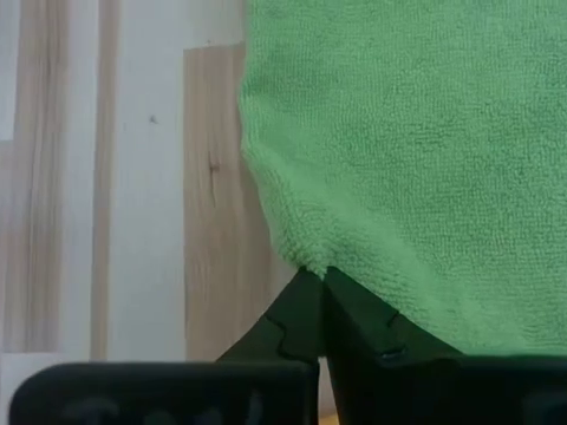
Query: Estimate the camera's range to the surface at (x=212, y=352).
Result: 15.8 cm
Query: What depth does the camera see the surface at (x=336, y=191) at?
Result: 15.2 cm
Query: Give me the range from the camera to the surface at (x=31, y=329).
Result: 16.8 cm
Query: Report the depth value at the surface at (x=83, y=221).
Result: 17.2 cm
Query: How far does the surface at (x=88, y=136) lie from the point of view of this shot?
Result: 17.7 cm
Query: Guess how far the surface at (x=382, y=99) is from the lens.
Result: 16.0 cm
